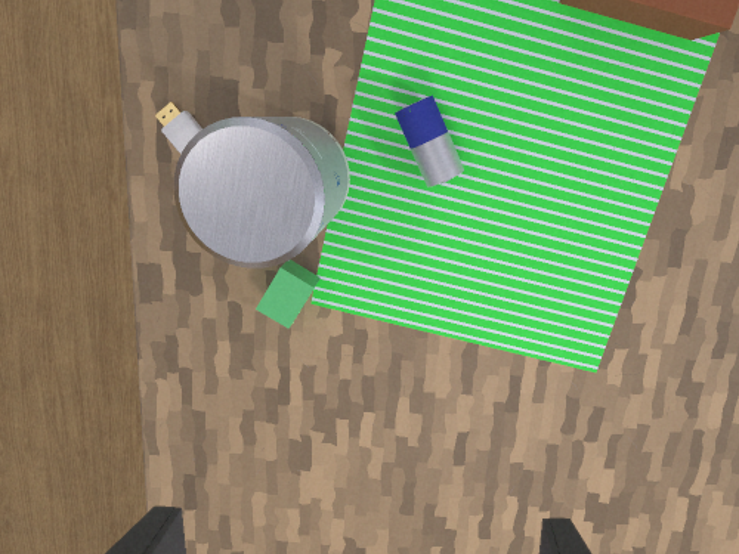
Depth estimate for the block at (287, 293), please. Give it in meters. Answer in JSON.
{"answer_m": 0.406}

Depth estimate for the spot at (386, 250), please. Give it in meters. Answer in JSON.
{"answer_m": 0.419}

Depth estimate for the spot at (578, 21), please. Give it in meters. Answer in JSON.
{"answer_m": 0.371}

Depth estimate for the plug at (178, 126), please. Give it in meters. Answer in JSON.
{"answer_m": 0.404}

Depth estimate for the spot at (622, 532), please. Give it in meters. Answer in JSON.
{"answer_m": 0.458}

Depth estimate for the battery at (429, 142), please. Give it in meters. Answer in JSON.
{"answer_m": 0.373}

